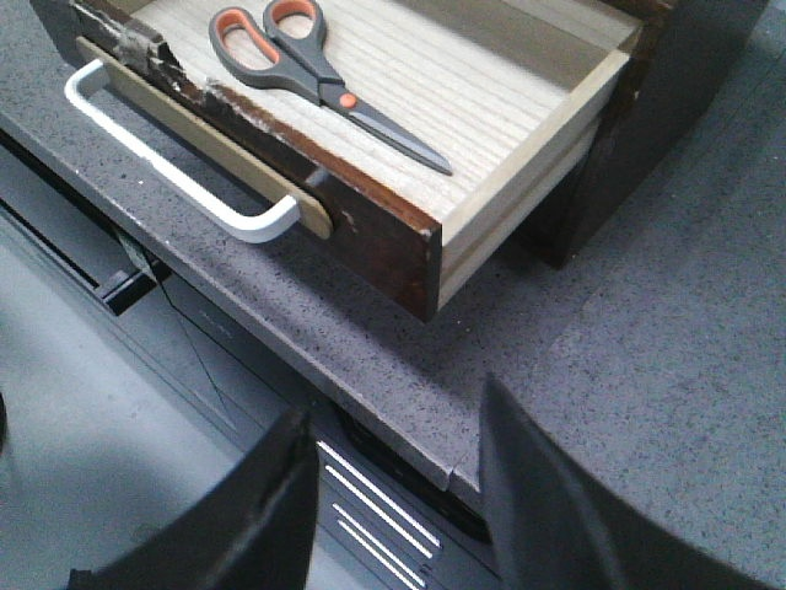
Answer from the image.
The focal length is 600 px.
How big is the gap between the gripper tips and the drawer at <504, 85>?
Answer:
Something like 31.3 cm.
How far does the TCP still need to travel forward to reach the level of the white handle at <260, 228>?
Answer:
Around 17.7 cm to go.
to reach the scissors at <301, 70> the gripper should move how much each direction in its frame
Answer:
6.0 cm left, 6.1 cm up and 29.9 cm forward, relative to the hand.
Figure out whether the white handle at <260, 228> lies left or right of the hand.
Answer:
Left, judging by the image.
